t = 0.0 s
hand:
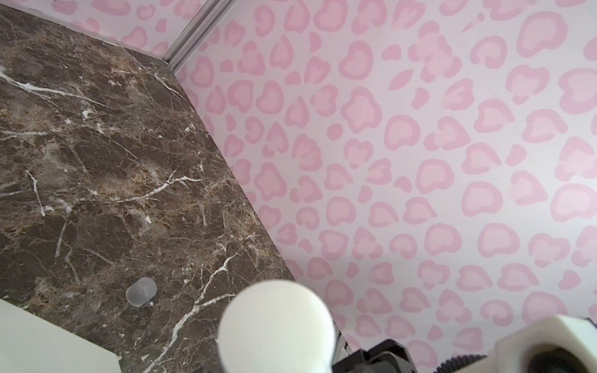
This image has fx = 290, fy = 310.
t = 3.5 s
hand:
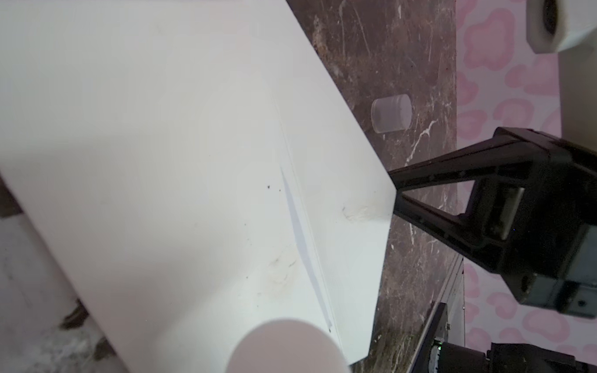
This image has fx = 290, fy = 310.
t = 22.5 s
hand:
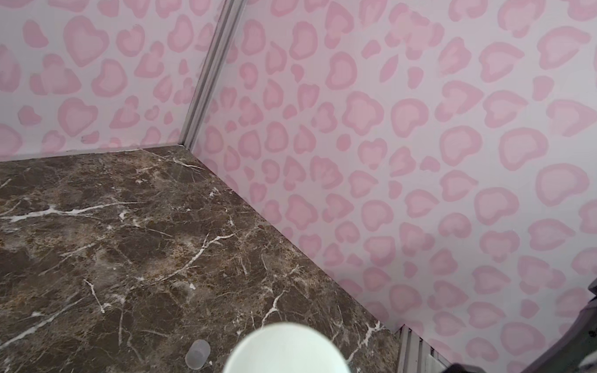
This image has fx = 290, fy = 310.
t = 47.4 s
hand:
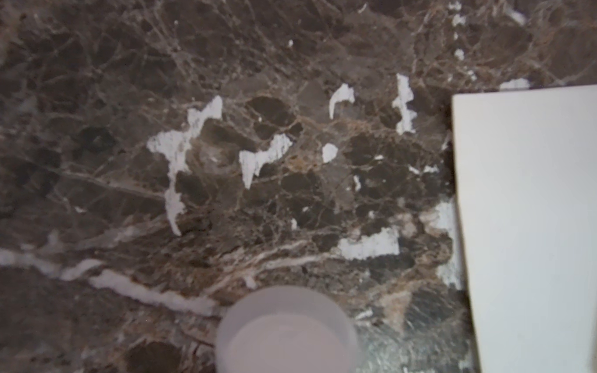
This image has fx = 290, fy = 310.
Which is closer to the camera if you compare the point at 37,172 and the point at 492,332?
the point at 37,172

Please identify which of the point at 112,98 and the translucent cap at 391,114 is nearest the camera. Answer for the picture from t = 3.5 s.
the point at 112,98

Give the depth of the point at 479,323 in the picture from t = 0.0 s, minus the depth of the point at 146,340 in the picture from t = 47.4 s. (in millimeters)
547 mm

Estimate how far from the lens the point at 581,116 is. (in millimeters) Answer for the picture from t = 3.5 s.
154 mm

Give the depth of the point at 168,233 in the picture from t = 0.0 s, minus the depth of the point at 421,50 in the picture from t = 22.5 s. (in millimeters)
-171 mm

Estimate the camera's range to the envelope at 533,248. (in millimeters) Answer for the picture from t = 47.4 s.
121 mm

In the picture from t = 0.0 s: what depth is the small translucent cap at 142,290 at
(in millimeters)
328 mm

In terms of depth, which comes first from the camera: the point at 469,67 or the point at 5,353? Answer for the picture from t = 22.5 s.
the point at 5,353

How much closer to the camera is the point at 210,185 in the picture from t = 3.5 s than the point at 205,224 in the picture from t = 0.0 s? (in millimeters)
400 mm

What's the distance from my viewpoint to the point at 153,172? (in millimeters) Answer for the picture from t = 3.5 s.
98 mm

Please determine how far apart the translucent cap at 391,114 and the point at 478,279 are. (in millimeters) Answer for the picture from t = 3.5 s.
573 mm

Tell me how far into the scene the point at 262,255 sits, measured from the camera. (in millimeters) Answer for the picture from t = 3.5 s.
138 mm

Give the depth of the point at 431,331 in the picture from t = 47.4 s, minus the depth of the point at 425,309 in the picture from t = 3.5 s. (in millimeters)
-291 mm

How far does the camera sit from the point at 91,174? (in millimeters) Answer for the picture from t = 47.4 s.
87 mm

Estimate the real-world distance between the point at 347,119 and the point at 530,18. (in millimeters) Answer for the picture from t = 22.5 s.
332 mm

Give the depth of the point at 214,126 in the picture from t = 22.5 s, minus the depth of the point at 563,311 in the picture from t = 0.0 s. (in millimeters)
222 mm

